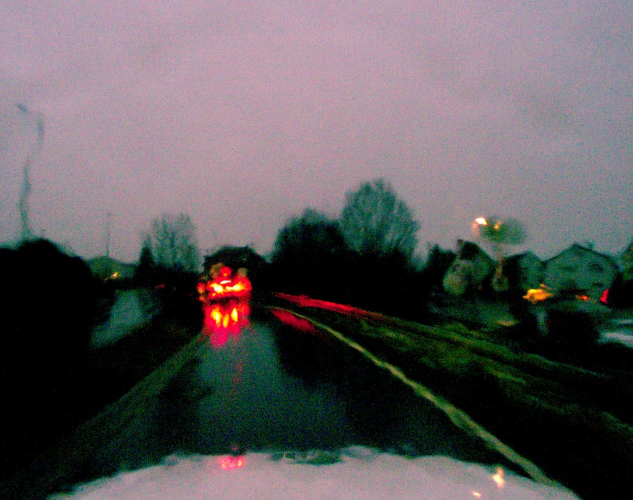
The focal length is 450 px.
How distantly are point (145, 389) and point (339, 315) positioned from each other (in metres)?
13.6

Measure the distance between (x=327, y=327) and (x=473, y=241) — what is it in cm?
798

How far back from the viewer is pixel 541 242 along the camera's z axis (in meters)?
7.01

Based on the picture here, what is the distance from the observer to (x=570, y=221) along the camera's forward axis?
6.79 metres

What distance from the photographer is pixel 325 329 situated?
14.6 m

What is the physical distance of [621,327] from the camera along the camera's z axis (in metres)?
20.5

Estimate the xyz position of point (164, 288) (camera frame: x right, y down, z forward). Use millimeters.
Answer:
(-4656, 1162, 13456)

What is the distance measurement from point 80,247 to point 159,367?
105 inches

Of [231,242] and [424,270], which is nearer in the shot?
[424,270]

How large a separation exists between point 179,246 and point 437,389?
964cm

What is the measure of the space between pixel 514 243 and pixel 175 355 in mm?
6320

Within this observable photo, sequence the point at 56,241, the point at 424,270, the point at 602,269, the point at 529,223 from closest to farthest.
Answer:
1. the point at 56,241
2. the point at 529,223
3. the point at 424,270
4. the point at 602,269

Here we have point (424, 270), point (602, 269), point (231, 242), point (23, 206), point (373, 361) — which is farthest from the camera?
point (602, 269)

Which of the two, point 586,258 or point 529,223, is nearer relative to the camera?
point 529,223

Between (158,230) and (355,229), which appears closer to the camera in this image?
(158,230)

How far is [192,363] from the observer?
861cm

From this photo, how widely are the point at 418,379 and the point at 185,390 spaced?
355 cm

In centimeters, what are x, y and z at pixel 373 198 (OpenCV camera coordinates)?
(289, -259, 2333)

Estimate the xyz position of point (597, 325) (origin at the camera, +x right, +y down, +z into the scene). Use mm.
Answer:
(14442, 3890, 23455)

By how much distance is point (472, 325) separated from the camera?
3290 cm

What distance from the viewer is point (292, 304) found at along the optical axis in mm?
27282

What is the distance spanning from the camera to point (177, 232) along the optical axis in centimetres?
1398

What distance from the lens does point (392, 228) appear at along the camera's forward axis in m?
23.5
